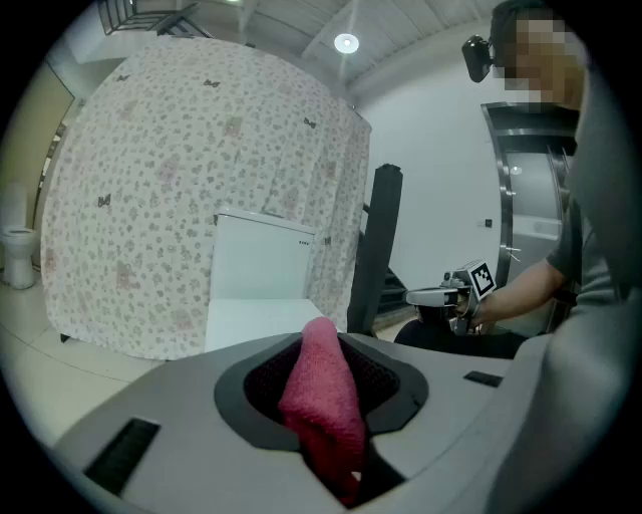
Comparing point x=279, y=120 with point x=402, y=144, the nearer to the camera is point x=279, y=120.
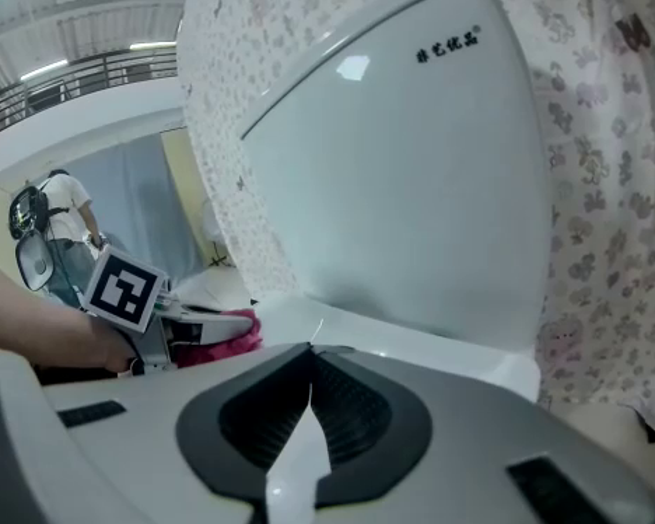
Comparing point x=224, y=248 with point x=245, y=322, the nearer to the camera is point x=245, y=322.
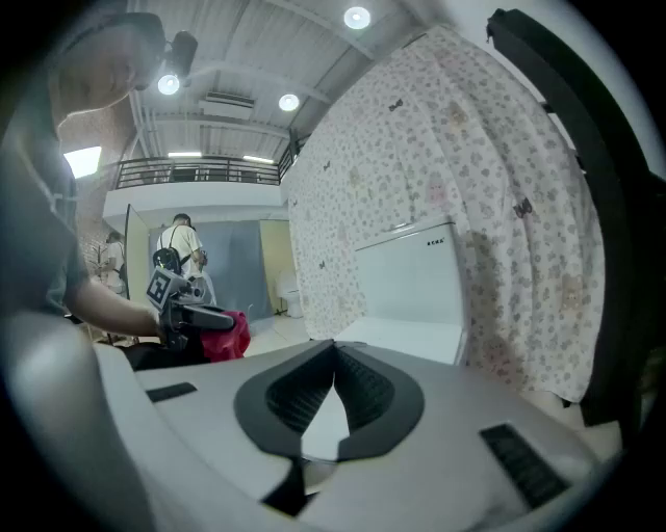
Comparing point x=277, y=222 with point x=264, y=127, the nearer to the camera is point x=277, y=222.
